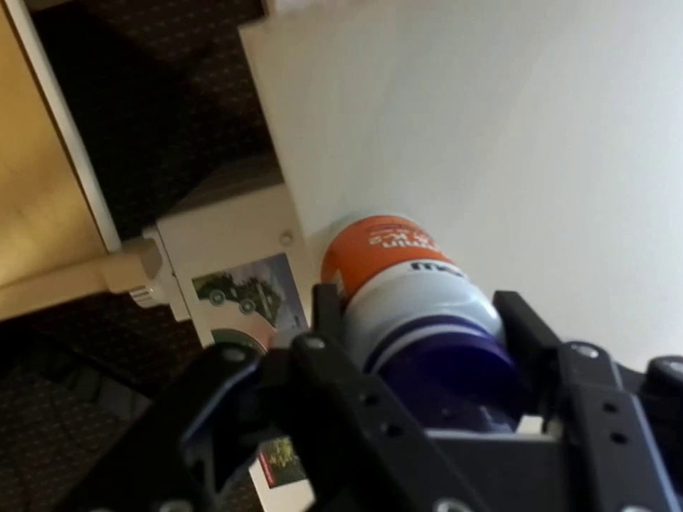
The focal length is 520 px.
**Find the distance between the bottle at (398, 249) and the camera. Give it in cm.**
17.4 cm

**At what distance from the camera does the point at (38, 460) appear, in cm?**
110.6 cm

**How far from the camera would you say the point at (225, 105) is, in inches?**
37.1 in

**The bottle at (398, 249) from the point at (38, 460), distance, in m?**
1.231 m

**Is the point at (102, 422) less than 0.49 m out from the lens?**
no

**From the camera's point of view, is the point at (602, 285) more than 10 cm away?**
yes

